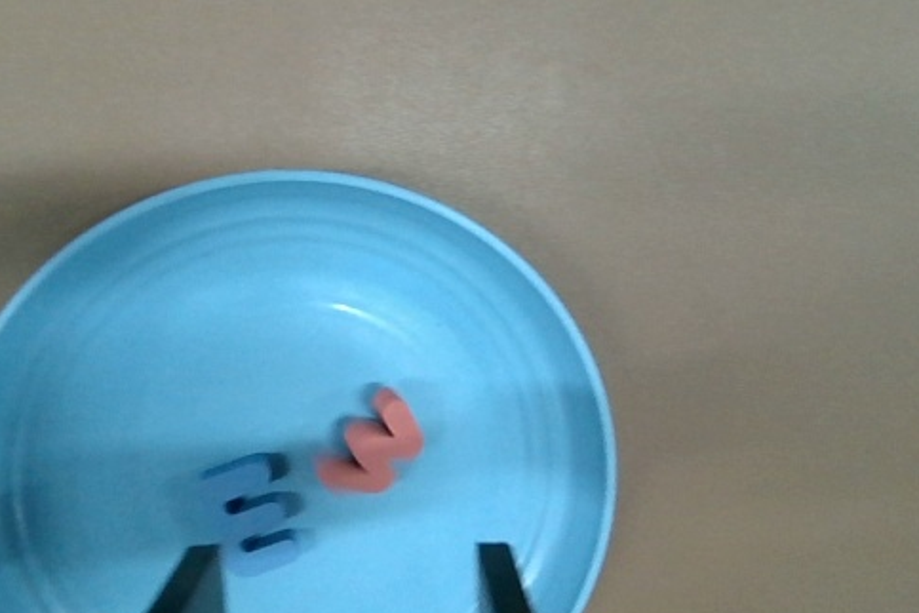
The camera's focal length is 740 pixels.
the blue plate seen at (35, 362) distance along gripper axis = 4.9cm.
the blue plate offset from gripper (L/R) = 9.2cm to the left.
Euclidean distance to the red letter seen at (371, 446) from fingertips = 7.0cm.
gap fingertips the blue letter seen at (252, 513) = 7.5cm.
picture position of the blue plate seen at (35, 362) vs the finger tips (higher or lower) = Higher.
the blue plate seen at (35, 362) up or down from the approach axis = Up.
